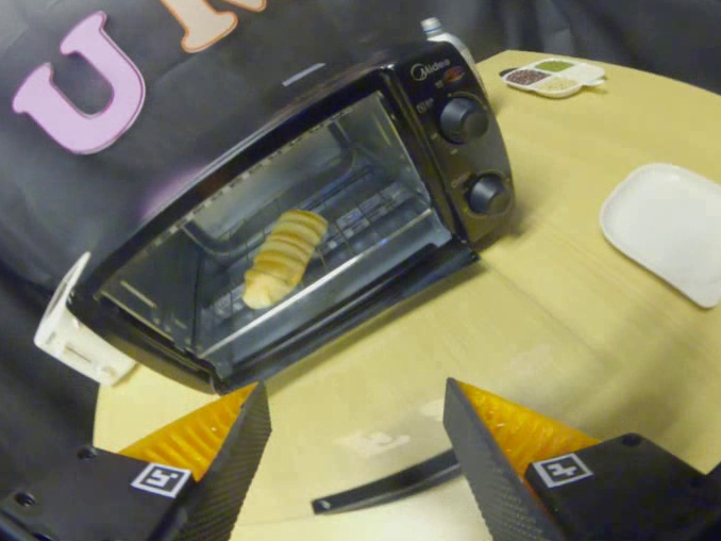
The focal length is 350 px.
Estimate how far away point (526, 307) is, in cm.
24.4
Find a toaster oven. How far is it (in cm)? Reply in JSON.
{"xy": [305, 222], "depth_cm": 28.5}
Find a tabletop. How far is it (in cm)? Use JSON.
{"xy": [572, 328], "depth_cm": 21.5}
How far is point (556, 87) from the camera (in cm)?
42.5
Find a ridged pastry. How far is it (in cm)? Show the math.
Position in the image: (283, 260)
Edge pixels: (259, 248), (305, 272)
Size in the image = sqrt((305 - 259)**2 + (272 - 248)**2) = 52 px
Physical size ~ 4.1 cm
Distance from the camera = focal length * physical size / size in the image = 350 * 4.1 / 52 = 27.6 cm
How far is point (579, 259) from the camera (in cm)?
24.8
